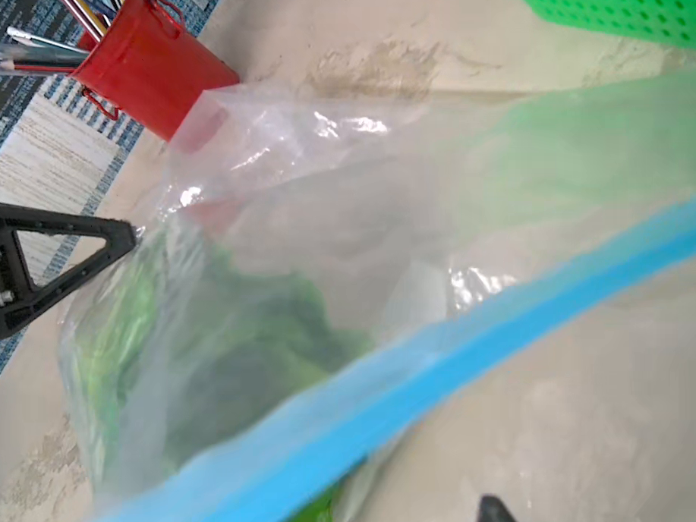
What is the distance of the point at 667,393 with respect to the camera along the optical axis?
165 millimetres

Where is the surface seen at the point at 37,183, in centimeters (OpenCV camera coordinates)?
(-38.2, -9.0, 63.1)

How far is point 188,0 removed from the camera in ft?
2.233

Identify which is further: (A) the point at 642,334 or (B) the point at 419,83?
(B) the point at 419,83

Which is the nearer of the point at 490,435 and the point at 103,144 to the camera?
the point at 490,435

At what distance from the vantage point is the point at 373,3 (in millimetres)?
383

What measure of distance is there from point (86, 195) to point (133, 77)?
0.302 metres

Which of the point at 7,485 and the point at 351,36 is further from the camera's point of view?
the point at 7,485

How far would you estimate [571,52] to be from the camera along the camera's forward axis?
0.801ft

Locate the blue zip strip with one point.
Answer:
(420, 355)

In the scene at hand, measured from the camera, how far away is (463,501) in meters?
0.195

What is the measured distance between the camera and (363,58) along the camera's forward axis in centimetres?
36.2

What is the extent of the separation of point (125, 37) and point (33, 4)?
0.917 feet

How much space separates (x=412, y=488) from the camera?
0.211 m

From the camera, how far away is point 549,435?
0.602ft

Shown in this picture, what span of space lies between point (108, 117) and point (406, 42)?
47.6cm

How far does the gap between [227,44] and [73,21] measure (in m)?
0.214

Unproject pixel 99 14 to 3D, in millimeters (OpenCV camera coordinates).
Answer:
(-222, -207, 453)
